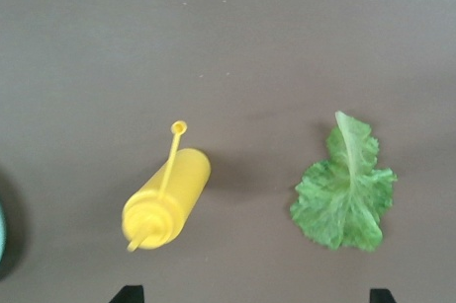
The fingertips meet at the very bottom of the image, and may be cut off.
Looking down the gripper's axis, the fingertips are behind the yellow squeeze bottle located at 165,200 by 13.3 cm.
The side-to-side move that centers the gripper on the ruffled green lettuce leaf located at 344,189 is 7.9 cm right.
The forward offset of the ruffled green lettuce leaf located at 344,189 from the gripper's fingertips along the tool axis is 26.0 cm.
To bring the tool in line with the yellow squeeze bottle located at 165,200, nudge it left.
